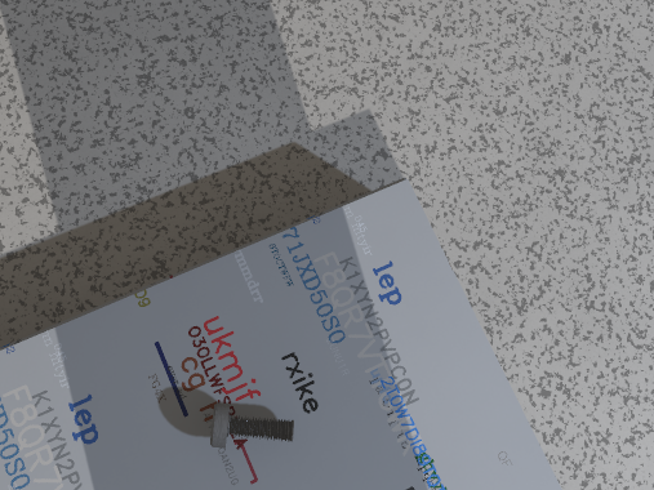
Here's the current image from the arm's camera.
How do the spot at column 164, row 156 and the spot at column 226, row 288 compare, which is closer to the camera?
spot at column 226, row 288

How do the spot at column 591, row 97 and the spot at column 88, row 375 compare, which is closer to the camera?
spot at column 88, row 375

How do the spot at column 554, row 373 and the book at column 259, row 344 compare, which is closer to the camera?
book at column 259, row 344

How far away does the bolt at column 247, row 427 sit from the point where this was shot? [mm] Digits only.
185

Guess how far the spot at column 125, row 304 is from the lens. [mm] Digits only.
196

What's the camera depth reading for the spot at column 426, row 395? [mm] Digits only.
202

